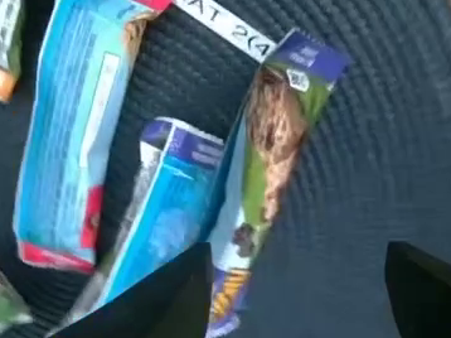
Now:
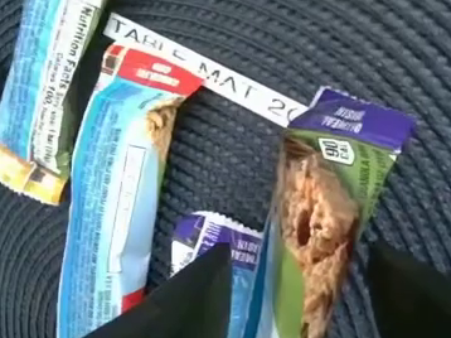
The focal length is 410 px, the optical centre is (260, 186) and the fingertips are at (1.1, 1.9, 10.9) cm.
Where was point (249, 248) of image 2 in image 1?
[209, 151]
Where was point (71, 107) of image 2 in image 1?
[24, 3]
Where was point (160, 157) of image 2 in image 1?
[130, 65]
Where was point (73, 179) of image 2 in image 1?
[40, 78]
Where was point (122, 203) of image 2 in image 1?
[95, 106]
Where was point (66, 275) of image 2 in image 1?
[29, 168]
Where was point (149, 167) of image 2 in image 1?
[121, 73]
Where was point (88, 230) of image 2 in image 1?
[58, 128]
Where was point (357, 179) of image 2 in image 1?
[308, 103]
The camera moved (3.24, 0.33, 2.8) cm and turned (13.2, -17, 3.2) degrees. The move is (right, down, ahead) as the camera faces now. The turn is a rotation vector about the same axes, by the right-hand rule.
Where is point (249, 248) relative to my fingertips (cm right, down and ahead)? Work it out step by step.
Same point in image 1: (209, 151)
Lens distortion: small
With the camera's turn undone = (209, 151) rotated by (-13.2, 17, -3.2) degrees = (333, 246)
Parallax in x = 333 − 249 = 84 px
Pixels from centre = 333 − 260 = 73 px
Depth = (focal length × move right − pixels from centre × move ahead) / parallax = (410 × 3.24 − 73 × 2.8) / 84 = (1328.4 − 204.4) / 84 = 1124 / 84 = 13.4 cm
Right of the camera = (x − centre x) × depth / focal length = (249 − 260) × 13.4 / 410 = -0.4 cm
Down from the camera = (y − centre y) × depth / focal length = (248 − 186) × 13.4 / 410 = 2.0 cm
Offset = (right, down, depth) − fingertips = (-0.4, 2.0, 13.4) − (1.1, 1.9, 10.9) = (-1.5, 0.1, 2.5) cm
Between the fingers? no
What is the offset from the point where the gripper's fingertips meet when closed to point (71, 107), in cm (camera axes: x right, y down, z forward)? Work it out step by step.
Same point in image 1: (24, 3)
Lens distortion: small
With the camera's turn undone = (24, 3) rotated by (-13.2, 17, -3.2) degrees = (170, 129)
Parallax in x = 170 − 71 = 99 px
Pixels from centre = 170 − 260 = -90 px
Depth = (focal length × move right − pixels from centre × move ahead) / parallax = (410 × 3.24 − (-90) × 2.8) / 99 = (1328.4 − (-252)) / 99 = 1580.4 / 99 = 16.0 cm
Right of the camera = (x − centre x) × depth / focal length = (71 − 260) × 16.0 / 410 = -7.4 cm
Down from the camera = (y − centre y) × depth / focal length = (107 − 186) × 16.0 / 410 = -3.1 cm
Offset = (right, down, depth) − fingertips = (-7.4, -3.1, 16.0) − (1.1, 1.9, 10.9) = (-8.5, -5.0, 5.1) cm
Between the fingers? no
